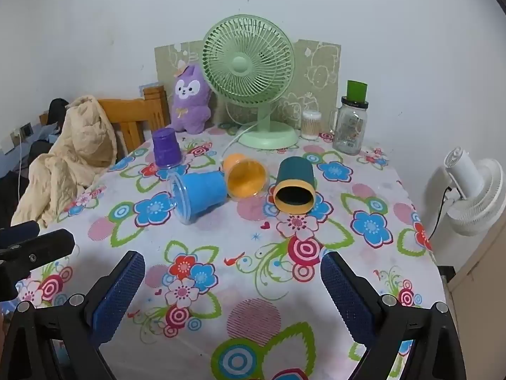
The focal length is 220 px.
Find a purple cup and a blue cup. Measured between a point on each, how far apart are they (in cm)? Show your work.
Purple cup: pixel (168, 155), depth ≈ 45.8 cm
Blue cup: pixel (193, 193), depth ≈ 30.9 cm
Offset across the image ≈ 11.9 cm
Depth offset = 45.8 − 30.9 = 14.9 cm
Total distance = √(offset across the image² + depth offset²) = √(11.9² + 14.9²) = 19.1 cm
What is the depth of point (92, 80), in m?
0.72
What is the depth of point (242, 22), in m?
0.35
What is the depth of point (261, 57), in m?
0.38
